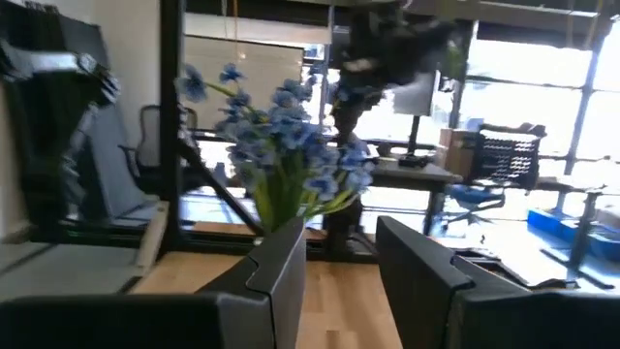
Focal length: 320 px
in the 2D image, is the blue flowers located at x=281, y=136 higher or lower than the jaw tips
higher

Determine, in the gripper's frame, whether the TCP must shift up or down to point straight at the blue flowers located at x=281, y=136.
down

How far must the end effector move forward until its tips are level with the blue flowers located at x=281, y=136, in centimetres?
25.0

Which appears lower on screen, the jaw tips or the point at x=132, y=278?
the point at x=132, y=278

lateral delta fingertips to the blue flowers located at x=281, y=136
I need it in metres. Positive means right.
-0.050

